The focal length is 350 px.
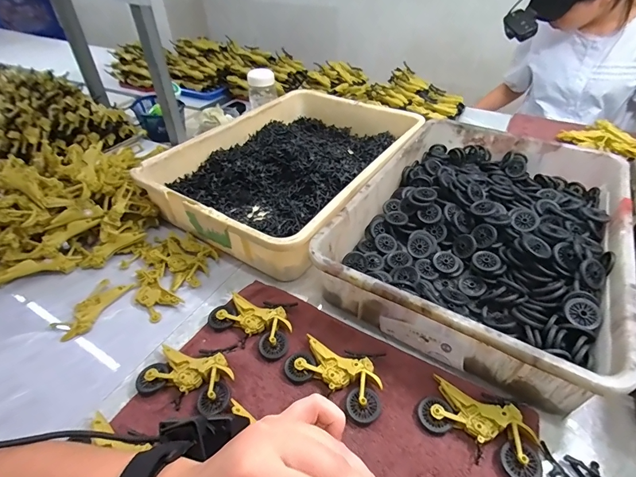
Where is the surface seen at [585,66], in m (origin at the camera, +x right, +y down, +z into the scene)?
(0.735, -0.472, 0.953)

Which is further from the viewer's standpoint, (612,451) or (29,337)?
(29,337)

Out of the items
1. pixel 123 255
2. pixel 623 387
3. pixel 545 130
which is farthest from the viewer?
pixel 545 130

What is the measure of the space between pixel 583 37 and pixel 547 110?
0.195m

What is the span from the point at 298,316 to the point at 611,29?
1.094m

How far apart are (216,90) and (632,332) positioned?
1130 millimetres

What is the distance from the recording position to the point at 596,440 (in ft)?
1.194

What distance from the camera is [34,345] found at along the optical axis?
455 millimetres

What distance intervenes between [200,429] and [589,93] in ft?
4.034

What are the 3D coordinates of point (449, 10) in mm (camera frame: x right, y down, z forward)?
(786, -1368, 2081)

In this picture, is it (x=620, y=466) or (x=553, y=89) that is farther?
(x=553, y=89)

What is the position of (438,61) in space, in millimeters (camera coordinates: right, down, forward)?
(748, -1105, 2158)

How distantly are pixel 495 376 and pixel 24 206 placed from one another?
0.701 m

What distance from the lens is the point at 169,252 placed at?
0.564m

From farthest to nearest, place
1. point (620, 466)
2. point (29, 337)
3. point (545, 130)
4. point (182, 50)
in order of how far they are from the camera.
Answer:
1. point (182, 50)
2. point (545, 130)
3. point (29, 337)
4. point (620, 466)

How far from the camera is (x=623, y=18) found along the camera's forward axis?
86.7 cm

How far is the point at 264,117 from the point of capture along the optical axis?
0.815 m

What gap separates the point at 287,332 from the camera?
45.6 cm

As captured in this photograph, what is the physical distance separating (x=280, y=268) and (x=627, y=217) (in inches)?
19.40

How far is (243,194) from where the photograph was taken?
2.240 ft

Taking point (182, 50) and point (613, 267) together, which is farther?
point (182, 50)

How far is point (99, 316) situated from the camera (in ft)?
1.599

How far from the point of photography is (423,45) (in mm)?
2206
